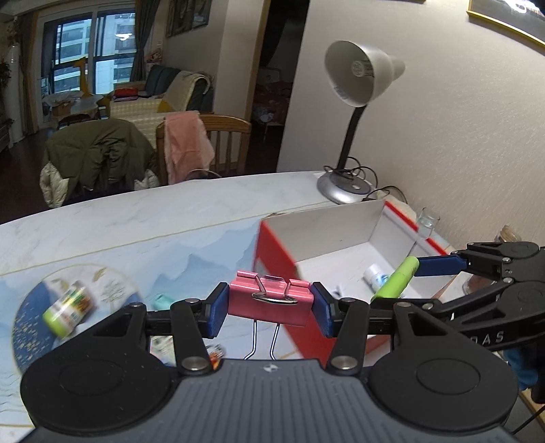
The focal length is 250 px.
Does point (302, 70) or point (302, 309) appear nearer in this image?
point (302, 309)

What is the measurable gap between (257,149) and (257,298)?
2.961 meters

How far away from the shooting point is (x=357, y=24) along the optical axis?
0.686 m

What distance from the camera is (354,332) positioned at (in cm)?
7.6

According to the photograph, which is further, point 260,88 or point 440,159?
point 260,88

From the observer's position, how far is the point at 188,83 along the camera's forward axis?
175.3cm

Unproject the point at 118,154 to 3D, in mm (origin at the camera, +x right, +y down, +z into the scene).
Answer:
(-681, -326, 969)

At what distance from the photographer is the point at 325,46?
0.848 m

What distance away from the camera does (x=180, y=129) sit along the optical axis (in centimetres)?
98.7

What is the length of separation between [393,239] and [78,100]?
4.231m

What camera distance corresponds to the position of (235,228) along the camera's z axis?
1.639 feet

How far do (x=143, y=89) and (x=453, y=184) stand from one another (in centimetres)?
412.8

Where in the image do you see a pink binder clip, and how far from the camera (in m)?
(271, 302), 0.134 m

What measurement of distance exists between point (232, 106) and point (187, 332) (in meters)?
2.185

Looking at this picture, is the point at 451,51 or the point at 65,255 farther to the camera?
the point at 451,51

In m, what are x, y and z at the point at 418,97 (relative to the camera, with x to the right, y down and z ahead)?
(0.461, -0.400, 0.617)

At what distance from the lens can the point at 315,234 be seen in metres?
0.426

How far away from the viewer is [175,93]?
1929 mm
